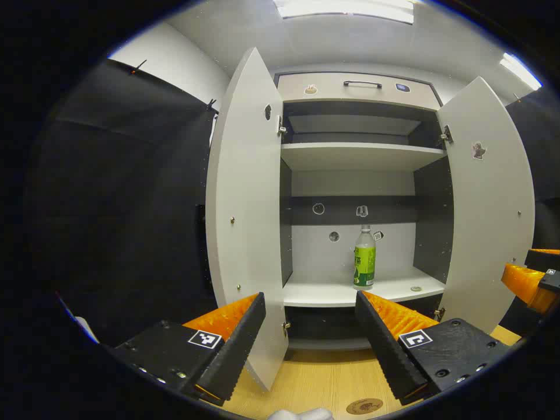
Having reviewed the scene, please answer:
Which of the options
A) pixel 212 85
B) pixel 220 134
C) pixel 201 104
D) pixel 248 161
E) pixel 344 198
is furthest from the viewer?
pixel 212 85

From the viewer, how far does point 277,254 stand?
0.40 meters

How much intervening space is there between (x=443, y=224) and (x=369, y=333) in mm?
484

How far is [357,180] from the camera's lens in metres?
0.62

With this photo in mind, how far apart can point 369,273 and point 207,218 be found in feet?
1.46

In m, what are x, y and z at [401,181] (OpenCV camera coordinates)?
(0.447, -0.124, 0.579)

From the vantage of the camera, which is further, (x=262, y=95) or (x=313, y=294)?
(x=313, y=294)

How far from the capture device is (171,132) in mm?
727

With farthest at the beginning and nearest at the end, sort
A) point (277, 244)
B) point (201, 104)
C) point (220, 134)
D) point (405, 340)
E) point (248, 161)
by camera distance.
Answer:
point (201, 104)
point (277, 244)
point (248, 161)
point (220, 134)
point (405, 340)

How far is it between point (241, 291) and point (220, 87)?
1.86 m

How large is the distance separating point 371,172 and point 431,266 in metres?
0.43

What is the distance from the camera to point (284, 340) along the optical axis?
1.228 ft

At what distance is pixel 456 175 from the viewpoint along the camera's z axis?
0.961 ft

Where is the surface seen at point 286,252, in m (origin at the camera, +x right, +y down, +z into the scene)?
(0.018, 0.145, 0.552)

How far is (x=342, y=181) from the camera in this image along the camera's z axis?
2.060ft

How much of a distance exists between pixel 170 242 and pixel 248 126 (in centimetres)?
76.9

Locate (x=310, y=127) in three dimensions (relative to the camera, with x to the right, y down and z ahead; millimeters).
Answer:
(95, -329, 589)

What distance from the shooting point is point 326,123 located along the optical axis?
55.1cm

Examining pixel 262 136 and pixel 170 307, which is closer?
pixel 262 136

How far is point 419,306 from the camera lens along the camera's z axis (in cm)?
41.3

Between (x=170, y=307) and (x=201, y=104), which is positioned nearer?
(x=170, y=307)

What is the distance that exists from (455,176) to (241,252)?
0.50 meters

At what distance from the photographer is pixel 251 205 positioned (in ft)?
0.90
